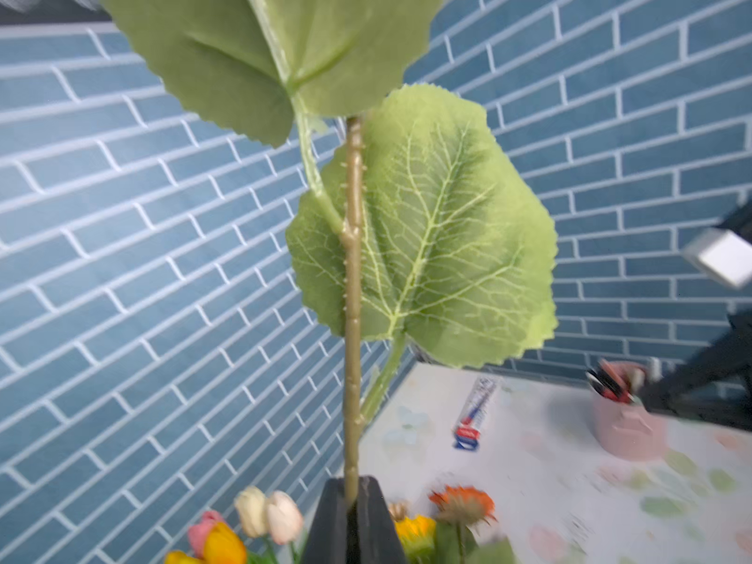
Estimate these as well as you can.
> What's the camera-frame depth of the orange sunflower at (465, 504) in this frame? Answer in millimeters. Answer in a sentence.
The orange sunflower at (465, 504) sits 488 mm from the camera.
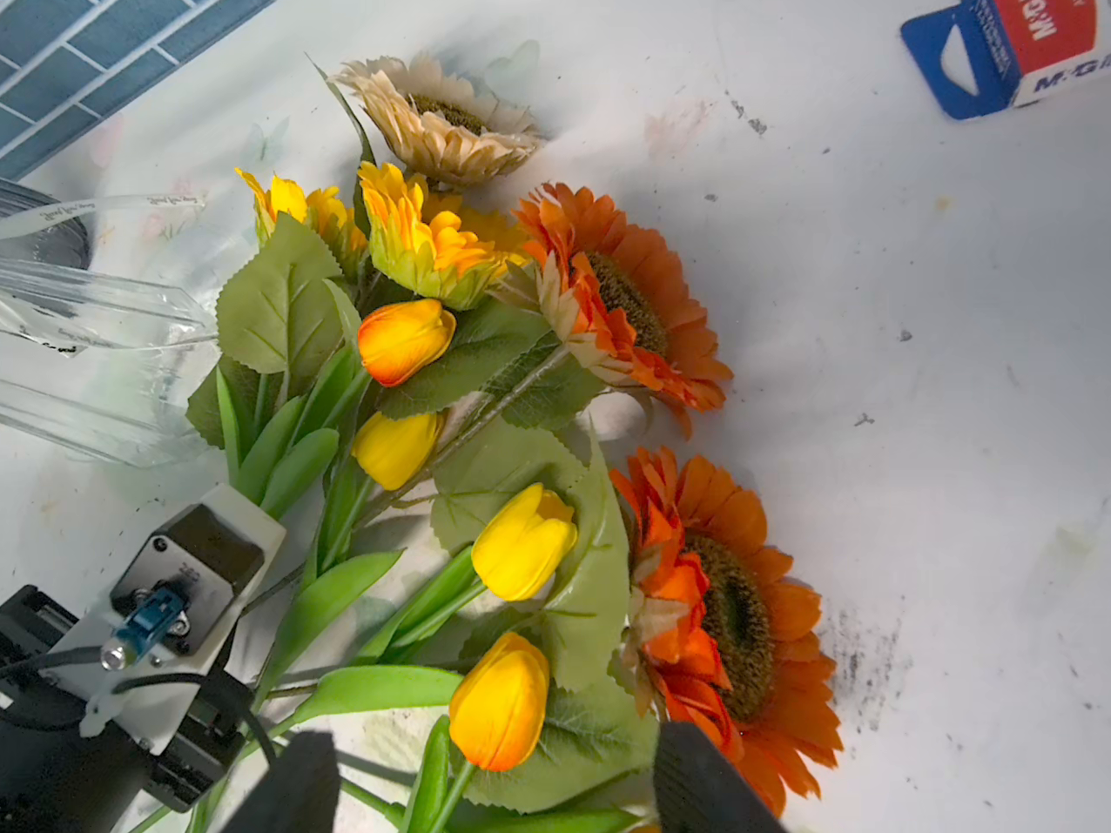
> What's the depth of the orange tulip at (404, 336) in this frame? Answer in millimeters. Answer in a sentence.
The orange tulip at (404, 336) sits 252 mm from the camera.
